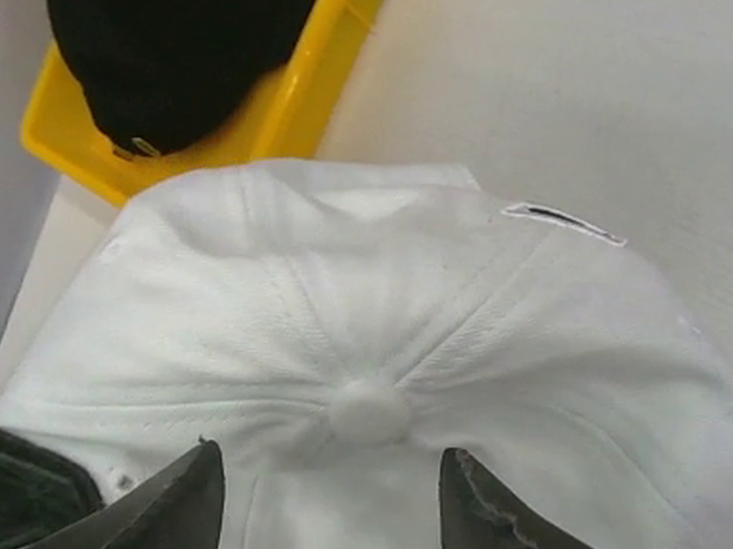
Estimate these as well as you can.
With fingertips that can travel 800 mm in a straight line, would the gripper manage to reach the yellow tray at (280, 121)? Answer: Yes.
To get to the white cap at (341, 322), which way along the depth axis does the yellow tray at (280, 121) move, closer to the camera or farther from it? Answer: Closer.
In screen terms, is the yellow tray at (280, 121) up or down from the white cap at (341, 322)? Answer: Up.
